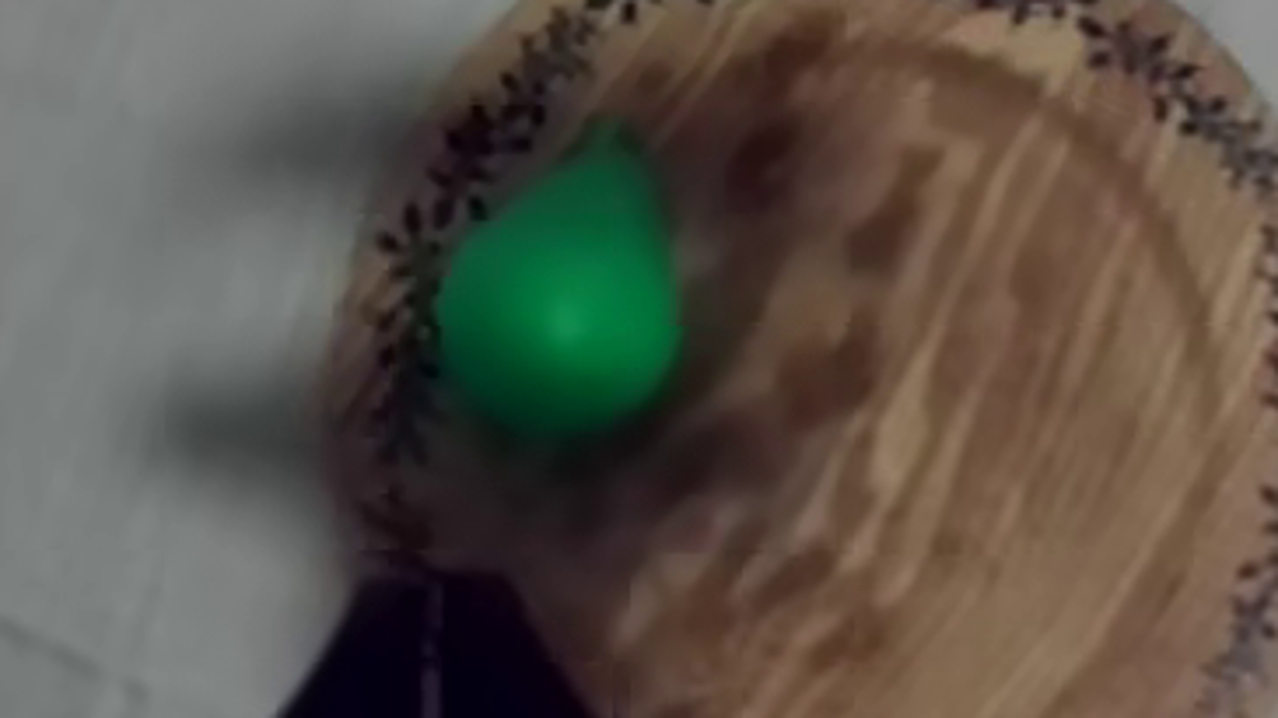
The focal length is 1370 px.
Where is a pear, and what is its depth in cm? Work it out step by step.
Pixel: (554, 292)
Edge pixels: (452, 393), (670, 233)
Apparent span = √((670 - 452)² + (393 - 233)²) = 270 px
True span ≈ 7.1 cm
Distance = focal length × true span / apparent span = 1370 × 7.1 / 270 = 36.0 cm
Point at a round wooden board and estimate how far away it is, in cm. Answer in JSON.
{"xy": [929, 583], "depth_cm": 37.0}
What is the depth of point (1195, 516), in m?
0.353
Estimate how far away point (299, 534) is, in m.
0.408
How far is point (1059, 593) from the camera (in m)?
0.362
